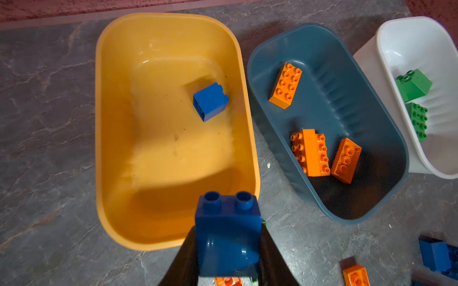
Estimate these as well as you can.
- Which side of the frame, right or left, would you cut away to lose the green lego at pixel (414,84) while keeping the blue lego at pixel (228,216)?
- Right.
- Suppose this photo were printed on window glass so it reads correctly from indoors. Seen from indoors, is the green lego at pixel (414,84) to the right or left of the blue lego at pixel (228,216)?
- Right.
